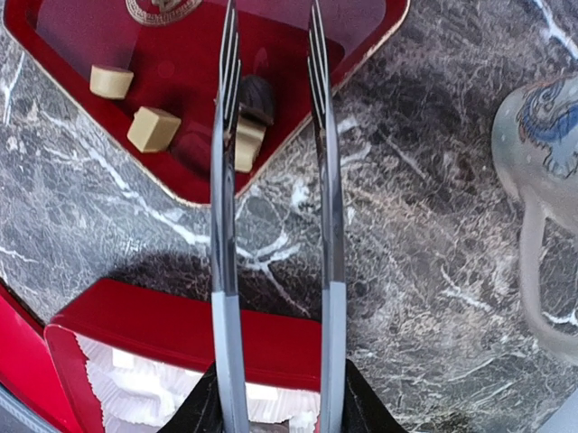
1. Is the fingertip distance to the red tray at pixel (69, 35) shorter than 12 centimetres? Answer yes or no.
no
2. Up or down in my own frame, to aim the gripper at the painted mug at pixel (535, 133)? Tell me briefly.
It's up.
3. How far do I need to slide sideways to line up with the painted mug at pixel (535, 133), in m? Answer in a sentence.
Measured sideways from the fingers, the position of the painted mug at pixel (535, 133) is 0.115 metres to the right.
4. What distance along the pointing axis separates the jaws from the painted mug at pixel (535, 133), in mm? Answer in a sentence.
Projected onto the approach axis, the distance from the fingertips to the painted mug at pixel (535, 133) comes to 49 millimetres.
